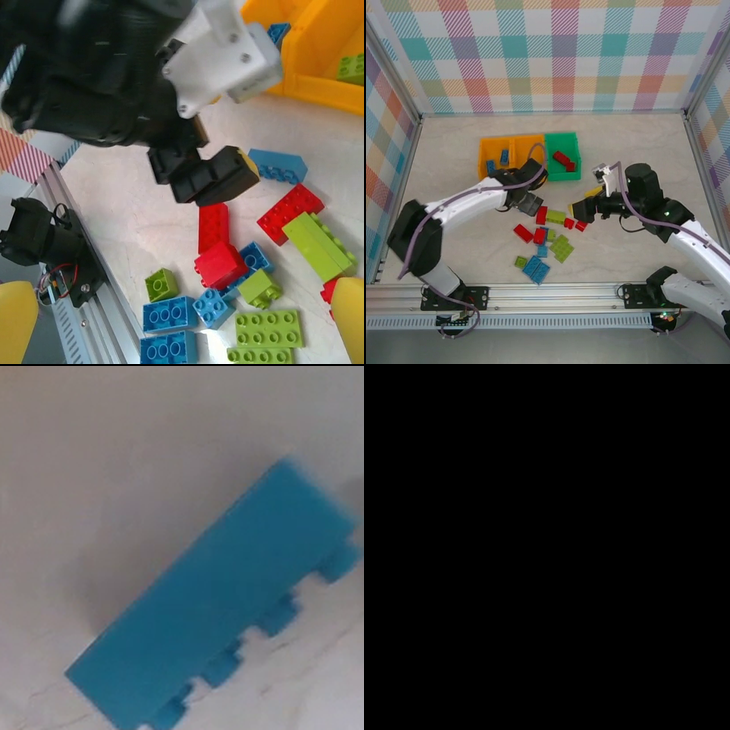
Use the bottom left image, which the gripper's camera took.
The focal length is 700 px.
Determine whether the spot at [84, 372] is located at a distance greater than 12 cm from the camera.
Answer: yes
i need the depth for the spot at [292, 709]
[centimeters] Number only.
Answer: 17.5
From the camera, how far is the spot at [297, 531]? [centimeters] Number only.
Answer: 13.9
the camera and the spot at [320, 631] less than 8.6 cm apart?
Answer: no
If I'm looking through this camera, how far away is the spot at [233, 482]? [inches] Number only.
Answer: 6.7
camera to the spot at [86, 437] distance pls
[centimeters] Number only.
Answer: 17.3
